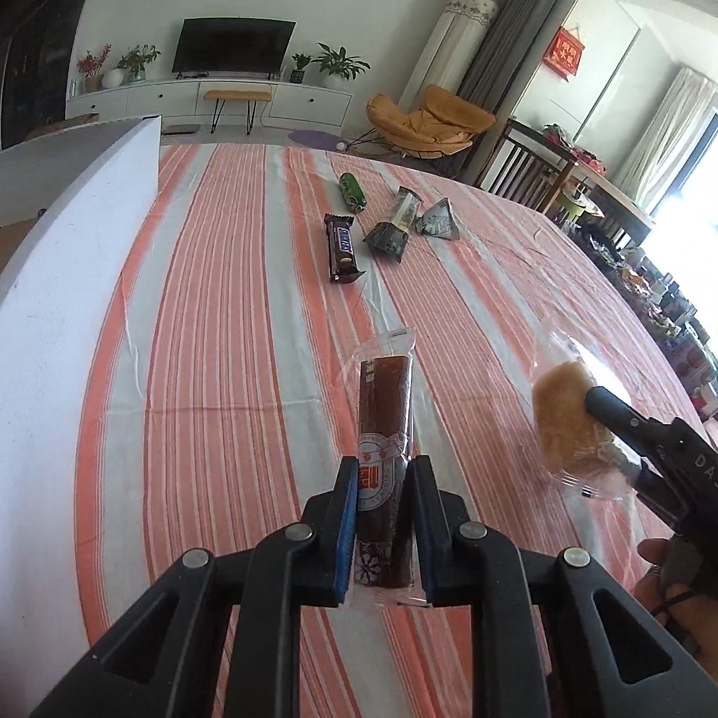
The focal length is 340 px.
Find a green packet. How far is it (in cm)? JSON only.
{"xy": [352, 193], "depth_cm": 36.4}
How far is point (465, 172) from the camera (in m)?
2.214
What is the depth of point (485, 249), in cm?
42.8
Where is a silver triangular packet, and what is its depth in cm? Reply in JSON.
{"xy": [439, 221], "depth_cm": 37.9}
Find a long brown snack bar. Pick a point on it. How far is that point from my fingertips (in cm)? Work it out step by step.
Where the fingertips would meet: pixel (382, 468), depth ≈ 13.1 cm
Long brown snack bar: pixel (384, 420), depth ≈ 11.8 cm
Forward = object depth − fingertip depth = 11.8 − 13.1 = -1.3 cm
Right of the fingertips ≈ 0.0 cm
Down from the fingertips ≈ -2.1 cm
Total distance = √(forward² + right² + down²) = √((-1.3)² + 0.0² + (-2.1)²) = 2.5 cm
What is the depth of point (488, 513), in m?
0.197
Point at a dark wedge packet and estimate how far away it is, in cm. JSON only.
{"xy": [392, 232], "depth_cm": 33.6}
